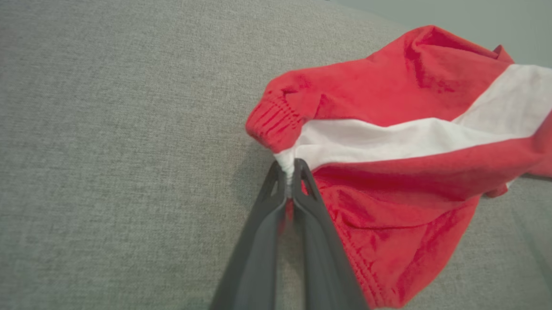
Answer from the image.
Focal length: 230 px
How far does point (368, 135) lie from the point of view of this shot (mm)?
About 115 mm.
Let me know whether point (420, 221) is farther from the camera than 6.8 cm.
Yes.
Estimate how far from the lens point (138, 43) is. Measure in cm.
Approximately 17.1 cm.
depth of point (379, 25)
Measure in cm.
30.7 cm.
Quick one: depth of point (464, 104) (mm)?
158 mm, roughly.
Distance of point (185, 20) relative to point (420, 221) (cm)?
My estimate is 23.3 cm.
